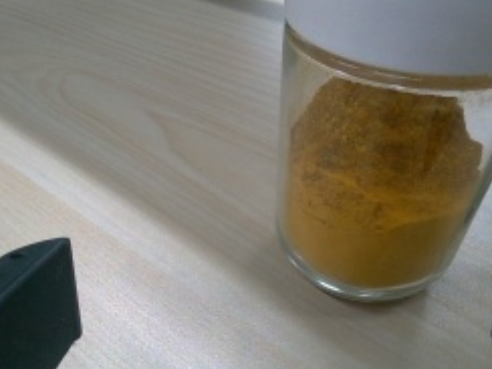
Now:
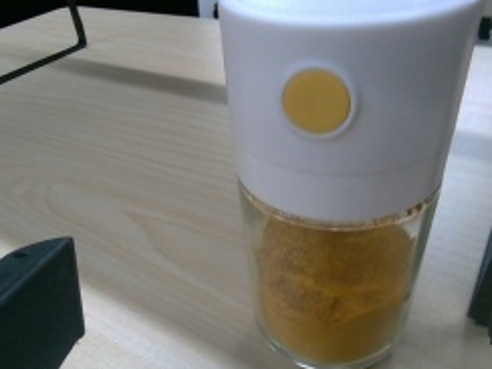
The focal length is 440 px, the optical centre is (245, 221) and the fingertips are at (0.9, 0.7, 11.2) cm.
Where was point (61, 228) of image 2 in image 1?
[72, 118]
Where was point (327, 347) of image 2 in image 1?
[359, 263]
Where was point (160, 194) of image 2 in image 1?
[183, 97]
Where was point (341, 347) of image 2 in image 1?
[376, 265]
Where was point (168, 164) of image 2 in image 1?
[196, 69]
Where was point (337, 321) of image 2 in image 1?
[380, 228]
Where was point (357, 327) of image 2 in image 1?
[401, 241]
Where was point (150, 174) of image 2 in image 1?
[175, 76]
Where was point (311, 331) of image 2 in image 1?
[345, 239]
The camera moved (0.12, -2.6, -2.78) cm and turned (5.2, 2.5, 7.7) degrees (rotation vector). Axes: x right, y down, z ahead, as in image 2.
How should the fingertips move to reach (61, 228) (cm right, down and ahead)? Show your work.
In image 1: (72, 118)
Lens distortion: small
Without the rotation = (72, 118) rotated by (-5.2, -2.5, -7.7) degrees = (42, 183)
Parallax in y = 183 - 228 = -45 px
Pixels from centre = 183 - 221 = -38 px
Depth = (focal length * move down - pixels from centre * move ahead) / parallax = (440 * (-2.6) - (-38) * (-2.78)) / (-45) = (-1144 - 105.64) / (-45) = -1249.64 / (-45) = 27.8 cm
Right of the camera = (x - centre x) * depth / focal length = (61 - 245) * 27.8 / 440 = -11.6 cm
Down from the camera = (y - centre y) * depth / focal length = (228 - 221) * 27.8 / 440 = 0.4 cm
From the fingertips = (right, down, depth) - fingertips = (-11.6, 0.4, 27.8) - (0.9, 0.7, 11.2) = (-12.5, -0.3, 16.6) cm
Between the fingers? no
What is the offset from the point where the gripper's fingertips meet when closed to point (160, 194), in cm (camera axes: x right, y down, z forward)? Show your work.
In image 1: (183, 97)
Lens distortion: small
Without the rotation = (183, 97) rotated by (-5.2, -2.5, -7.7) degrees = (152, 149)
Parallax in y = 149 - 194 = -45 px
Pixels from centre = 149 - 221 = -72 px
Depth = (focal length * move down - pixels from centre * move ahead) / parallax = (440 * (-2.6) - (-72) * (-2.78)) / (-45) = (-1144 - 200.16) / (-45) = -1344.16 / (-45) = 29.9 cm
Right of the camera = (x - centre x) * depth / focal length = (160 - 245) * 29.9 / 440 = -5.8 cm
Down from the camera = (y - centre y) * depth / focal length = (194 - 221) * 29.9 / 440 = -1.8 cm
From the fingertips = (right, down, depth) - fingertips = (-5.8, -1.8, 29.9) - (0.9, 0.7, 11.2) = (-6.7, -2.5, 18.7) cm
Between the fingers? no
